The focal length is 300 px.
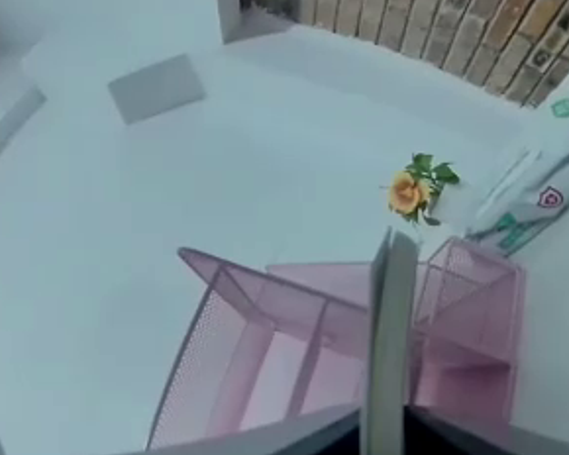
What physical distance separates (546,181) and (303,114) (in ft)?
2.063

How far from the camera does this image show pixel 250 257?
24.16 inches

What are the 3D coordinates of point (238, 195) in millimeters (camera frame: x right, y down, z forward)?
(-101, -70, 687)

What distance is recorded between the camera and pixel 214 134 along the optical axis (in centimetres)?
78.5

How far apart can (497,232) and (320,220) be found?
43.3 centimetres

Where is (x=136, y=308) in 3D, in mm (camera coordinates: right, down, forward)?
(-299, 149, 596)

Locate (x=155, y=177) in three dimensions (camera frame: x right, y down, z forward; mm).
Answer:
(-306, -119, 741)

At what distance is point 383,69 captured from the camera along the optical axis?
641mm

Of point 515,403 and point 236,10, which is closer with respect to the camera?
point 515,403

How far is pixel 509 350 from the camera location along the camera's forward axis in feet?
0.544

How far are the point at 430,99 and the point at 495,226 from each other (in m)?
0.499

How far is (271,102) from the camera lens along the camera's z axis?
74.4 centimetres

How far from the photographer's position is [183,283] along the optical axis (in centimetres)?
60.7

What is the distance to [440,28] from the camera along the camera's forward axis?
21.27 inches

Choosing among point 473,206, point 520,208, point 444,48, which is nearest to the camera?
point 520,208

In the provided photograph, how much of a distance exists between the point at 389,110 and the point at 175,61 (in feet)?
1.778

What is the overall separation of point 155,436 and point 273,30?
2.777 ft

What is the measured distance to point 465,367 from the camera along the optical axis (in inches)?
8.27

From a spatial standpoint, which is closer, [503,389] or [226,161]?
[503,389]

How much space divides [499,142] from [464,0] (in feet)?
1.038

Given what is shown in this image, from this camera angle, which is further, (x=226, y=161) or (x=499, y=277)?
(x=226, y=161)

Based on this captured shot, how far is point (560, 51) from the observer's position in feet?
1.306

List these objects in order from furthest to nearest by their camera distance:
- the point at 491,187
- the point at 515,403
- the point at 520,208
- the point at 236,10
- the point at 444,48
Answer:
1. the point at 236,10
2. the point at 444,48
3. the point at 491,187
4. the point at 520,208
5. the point at 515,403
